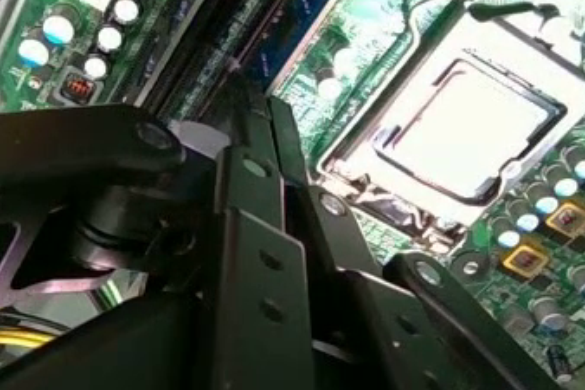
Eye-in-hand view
Input: A puck slides from the square silver processor horizontally toward the left border of the image. Will it go over the image's central vertical line?
[A] yes
[B] no
Output: A
Input: Suppose you trimmed away the left half of the picture. Would most of the square silver processor remain?
[A] no
[B] yes
Output: B
